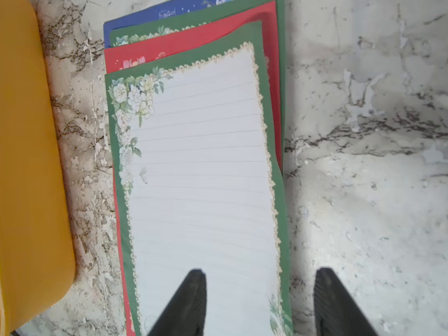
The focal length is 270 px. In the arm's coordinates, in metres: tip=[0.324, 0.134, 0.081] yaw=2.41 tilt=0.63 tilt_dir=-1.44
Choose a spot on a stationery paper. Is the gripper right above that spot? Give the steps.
Stationery paper: pixel (198, 179)
Where the gripper would land: (317, 214)
Offset right in the picture ≈ -0.090 m
Offset up in the picture ≈ 0.009 m
Picture right, in the arm's axes = (cos(yaw), sin(yaw)) = (cos(2.41), sin(2.41)) = (-0.744, 0.668)
Picture up, in the arm's axes = (-sin(yaw), cos(yaw)) = (-0.668, -0.744)
Move = offset right × picture right + offset up × picture up = -0.090 × (-0.744, 0.668) + 0.009 × (-0.668, -0.744) = (0.061, -0.067) m
Goal = tip + move = (0.324, 0.134) + (0.061, -0.067) = (0.385, 0.067) m
Length of the move = √(0.061² + (-0.067)²) = 0.091 m
Lined up (within 0.02 m)? 0.091 ≥ 0.02, so no
